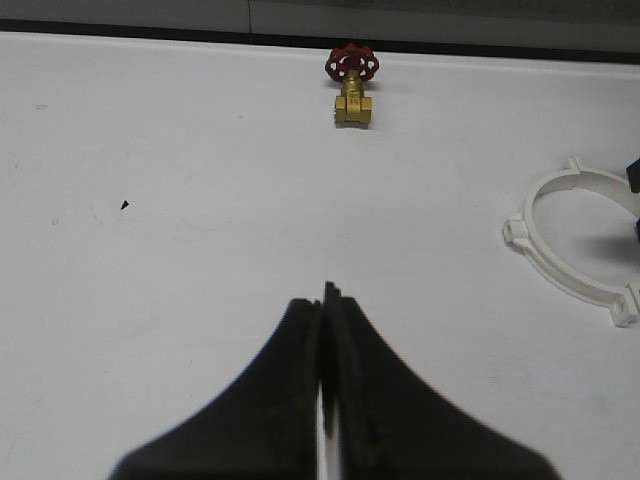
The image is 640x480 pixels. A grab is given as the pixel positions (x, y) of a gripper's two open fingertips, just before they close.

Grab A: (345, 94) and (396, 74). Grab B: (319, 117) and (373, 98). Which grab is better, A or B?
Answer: B

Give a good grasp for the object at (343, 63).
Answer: [[332, 88], [373, 91]]

